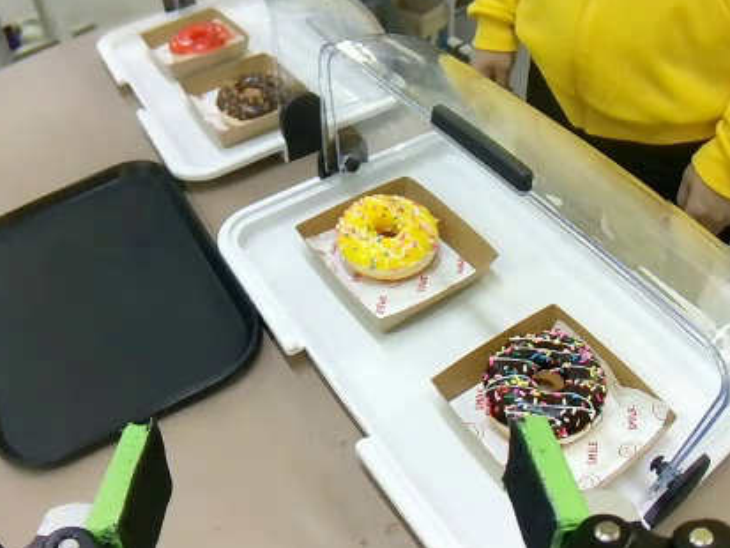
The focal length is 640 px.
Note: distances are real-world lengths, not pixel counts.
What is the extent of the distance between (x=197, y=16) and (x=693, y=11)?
0.73 meters

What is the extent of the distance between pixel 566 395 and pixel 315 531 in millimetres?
203

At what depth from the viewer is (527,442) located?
0.12 m

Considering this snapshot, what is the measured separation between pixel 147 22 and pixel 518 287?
0.75 metres

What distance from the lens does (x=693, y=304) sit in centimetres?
32.3

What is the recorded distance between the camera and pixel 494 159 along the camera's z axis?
14.96 inches

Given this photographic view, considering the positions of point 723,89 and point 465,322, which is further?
point 723,89

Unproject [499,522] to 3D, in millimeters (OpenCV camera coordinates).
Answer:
(94, 176, 423)

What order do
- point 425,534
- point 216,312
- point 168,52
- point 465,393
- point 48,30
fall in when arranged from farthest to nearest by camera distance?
point 48,30 > point 168,52 > point 216,312 > point 465,393 > point 425,534

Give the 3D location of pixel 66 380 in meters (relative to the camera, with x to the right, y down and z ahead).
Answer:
(-0.265, 0.098, 0.523)

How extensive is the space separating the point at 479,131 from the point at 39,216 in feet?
1.74

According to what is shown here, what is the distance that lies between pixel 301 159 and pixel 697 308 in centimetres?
48.8

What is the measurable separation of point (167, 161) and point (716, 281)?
0.57 m

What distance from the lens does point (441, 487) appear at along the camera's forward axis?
443 millimetres

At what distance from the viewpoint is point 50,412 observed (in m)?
0.50

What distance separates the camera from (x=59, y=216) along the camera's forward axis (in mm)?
672

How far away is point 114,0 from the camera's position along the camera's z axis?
2963 mm

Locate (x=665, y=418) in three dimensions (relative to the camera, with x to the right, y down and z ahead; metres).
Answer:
(0.225, 0.111, 0.439)

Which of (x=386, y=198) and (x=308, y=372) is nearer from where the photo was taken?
(x=308, y=372)

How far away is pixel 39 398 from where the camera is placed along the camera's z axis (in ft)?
1.68

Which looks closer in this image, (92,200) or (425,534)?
(425,534)

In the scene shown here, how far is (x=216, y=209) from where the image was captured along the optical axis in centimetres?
66.2

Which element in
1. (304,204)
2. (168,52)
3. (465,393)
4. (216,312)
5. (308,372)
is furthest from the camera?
(168,52)
